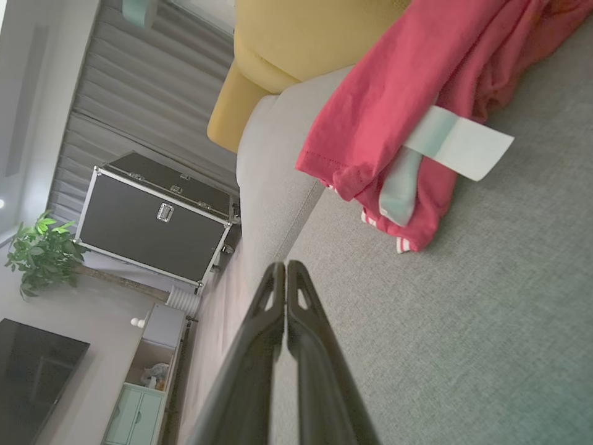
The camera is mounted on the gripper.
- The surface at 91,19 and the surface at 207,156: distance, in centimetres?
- 166.0 centimetres
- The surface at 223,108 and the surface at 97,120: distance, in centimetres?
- 166.6 centimetres
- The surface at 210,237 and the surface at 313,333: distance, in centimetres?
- 276.5 centimetres
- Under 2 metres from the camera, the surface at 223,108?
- no
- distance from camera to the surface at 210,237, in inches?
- 107.1 inches
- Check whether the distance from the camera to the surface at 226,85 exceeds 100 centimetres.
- yes
